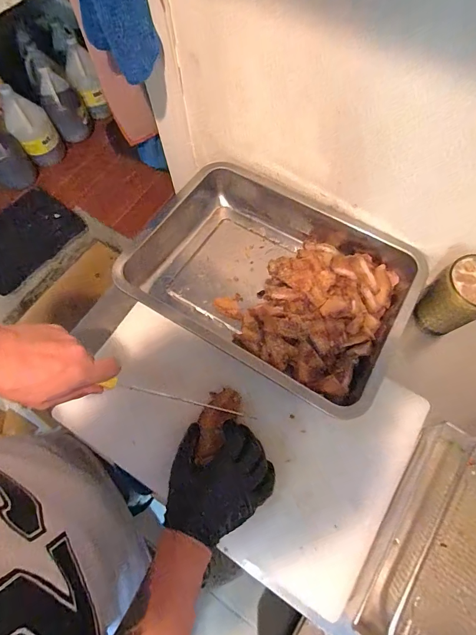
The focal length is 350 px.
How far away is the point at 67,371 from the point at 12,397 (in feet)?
0.179

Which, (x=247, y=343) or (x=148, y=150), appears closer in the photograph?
(x=247, y=343)

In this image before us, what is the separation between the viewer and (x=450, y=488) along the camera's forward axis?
46.5cm

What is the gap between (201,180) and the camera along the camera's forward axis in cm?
61.4

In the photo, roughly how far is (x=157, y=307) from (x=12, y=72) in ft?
3.771

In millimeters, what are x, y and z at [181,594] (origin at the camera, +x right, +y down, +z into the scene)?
(-58, 287, 368)

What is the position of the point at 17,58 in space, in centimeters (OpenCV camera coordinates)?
(-71.9, -84.5, 115.3)

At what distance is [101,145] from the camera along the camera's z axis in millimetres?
1325

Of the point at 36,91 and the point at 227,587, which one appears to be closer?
the point at 227,587

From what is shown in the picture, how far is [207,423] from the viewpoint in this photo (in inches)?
18.97

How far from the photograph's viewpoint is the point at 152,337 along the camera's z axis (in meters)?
0.540

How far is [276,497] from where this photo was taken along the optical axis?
45.4 centimetres

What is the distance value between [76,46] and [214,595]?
1.796m

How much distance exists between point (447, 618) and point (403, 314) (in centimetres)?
35.8

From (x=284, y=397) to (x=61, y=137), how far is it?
130.4cm

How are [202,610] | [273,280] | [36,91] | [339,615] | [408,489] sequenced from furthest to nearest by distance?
[36,91], [202,610], [273,280], [408,489], [339,615]

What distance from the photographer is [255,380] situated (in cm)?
49.7

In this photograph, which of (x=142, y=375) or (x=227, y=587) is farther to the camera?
(x=227, y=587)

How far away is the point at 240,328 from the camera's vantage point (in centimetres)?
52.7

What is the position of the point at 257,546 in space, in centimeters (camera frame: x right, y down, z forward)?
(2.5, 28.5, 44.0)

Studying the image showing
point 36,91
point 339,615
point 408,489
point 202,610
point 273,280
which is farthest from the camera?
point 36,91

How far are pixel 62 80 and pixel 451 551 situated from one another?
63.94 inches

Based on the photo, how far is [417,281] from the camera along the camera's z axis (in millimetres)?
504
